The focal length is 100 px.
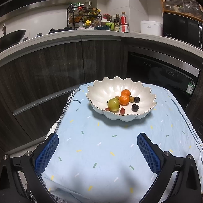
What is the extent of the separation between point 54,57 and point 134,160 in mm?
614

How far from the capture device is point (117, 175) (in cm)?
17.9

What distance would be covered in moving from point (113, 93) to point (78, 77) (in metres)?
0.308

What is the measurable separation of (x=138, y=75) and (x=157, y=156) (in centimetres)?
77.7

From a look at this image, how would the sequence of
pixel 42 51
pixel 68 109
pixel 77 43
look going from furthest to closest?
pixel 77 43 > pixel 42 51 > pixel 68 109

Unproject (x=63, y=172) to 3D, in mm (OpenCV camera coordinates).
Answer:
(-96, 181, 180)

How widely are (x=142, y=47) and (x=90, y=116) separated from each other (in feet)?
2.066

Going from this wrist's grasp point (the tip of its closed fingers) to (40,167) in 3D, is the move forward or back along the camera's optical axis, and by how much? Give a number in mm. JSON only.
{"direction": "back", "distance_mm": 73}

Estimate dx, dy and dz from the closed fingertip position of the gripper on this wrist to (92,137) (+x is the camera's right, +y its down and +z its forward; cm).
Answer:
(-2.2, 6.9, 15.1)

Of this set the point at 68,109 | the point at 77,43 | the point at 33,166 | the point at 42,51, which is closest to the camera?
the point at 33,166

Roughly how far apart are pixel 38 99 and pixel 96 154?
1.722ft

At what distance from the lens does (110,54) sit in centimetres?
69.2

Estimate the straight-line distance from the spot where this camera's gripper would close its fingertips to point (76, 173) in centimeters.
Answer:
15.7

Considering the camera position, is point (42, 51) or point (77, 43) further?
point (77, 43)

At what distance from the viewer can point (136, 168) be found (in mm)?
191

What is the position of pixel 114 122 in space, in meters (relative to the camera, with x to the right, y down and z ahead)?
(0.047, 0.073, 0.330)

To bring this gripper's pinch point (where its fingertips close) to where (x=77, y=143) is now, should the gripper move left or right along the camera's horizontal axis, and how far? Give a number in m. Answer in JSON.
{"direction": "left", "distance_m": 0.064}

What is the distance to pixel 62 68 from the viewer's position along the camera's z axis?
1.769 ft

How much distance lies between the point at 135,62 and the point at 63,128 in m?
0.712

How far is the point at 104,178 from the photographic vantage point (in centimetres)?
17.4

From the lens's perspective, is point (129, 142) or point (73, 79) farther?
point (73, 79)

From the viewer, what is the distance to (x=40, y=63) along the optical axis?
1.427ft

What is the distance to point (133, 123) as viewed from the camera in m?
0.322

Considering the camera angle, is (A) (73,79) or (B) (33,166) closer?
(B) (33,166)

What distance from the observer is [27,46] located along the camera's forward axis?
0.324 meters

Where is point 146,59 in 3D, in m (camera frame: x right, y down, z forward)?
(0.335, -0.316, 0.611)

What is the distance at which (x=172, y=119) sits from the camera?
32.3 centimetres
